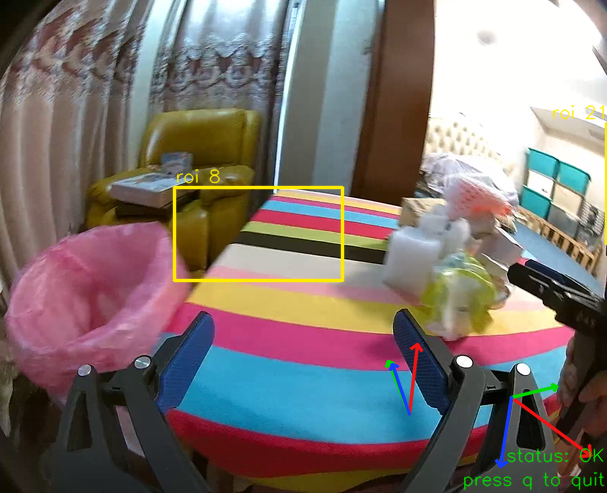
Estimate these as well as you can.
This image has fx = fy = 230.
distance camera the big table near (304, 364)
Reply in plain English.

About 16.9 centimeters from the camera.

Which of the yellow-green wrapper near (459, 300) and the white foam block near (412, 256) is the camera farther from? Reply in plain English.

I think the white foam block.

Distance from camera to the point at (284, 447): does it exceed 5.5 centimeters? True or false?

True.

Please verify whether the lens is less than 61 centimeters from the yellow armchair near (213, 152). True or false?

False.

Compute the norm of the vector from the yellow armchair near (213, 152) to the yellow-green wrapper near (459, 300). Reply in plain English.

Around 149.2 centimeters, point to point.

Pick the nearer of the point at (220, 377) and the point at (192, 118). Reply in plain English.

The nearer one is the point at (220, 377).

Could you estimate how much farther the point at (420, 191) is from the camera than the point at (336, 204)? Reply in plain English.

Looks like 117.7 centimeters.

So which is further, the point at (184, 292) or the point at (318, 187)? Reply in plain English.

The point at (318, 187), I'd say.

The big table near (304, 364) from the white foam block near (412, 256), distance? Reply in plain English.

That's roughly 16.2 centimeters.

